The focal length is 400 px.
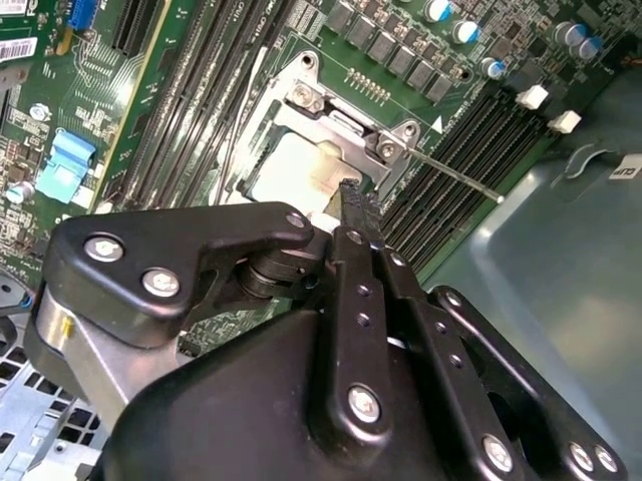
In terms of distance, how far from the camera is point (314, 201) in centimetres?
19.5

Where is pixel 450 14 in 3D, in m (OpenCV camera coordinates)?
(0.053, -0.091, 0.160)

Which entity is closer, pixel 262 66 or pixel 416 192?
pixel 262 66

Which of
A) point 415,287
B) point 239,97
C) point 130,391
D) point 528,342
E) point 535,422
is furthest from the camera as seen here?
point 239,97

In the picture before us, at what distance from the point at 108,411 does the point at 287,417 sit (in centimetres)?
3.0

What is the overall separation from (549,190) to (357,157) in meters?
0.092

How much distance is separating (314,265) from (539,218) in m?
0.126

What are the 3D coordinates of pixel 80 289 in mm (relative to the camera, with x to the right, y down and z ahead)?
(-40, 8, 66)

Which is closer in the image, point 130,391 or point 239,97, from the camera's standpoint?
point 130,391

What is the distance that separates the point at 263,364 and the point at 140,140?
0.149 metres

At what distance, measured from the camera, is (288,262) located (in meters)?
0.109

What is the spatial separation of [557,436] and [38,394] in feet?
0.942

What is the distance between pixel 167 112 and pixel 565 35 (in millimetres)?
170

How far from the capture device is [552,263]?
16.5 cm

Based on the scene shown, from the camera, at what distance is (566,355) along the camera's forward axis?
13.9cm

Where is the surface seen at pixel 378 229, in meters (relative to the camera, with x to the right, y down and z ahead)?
(0.021, -0.003, 0.144)

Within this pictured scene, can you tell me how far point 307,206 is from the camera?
0.197 metres

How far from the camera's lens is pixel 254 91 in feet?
0.573

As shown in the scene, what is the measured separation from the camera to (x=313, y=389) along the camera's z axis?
0.067m

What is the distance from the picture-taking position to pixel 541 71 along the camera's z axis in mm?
169

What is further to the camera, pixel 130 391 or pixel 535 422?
pixel 535 422

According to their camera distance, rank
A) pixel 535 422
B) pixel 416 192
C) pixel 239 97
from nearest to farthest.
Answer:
pixel 535 422 → pixel 239 97 → pixel 416 192

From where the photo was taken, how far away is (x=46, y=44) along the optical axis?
0.147m
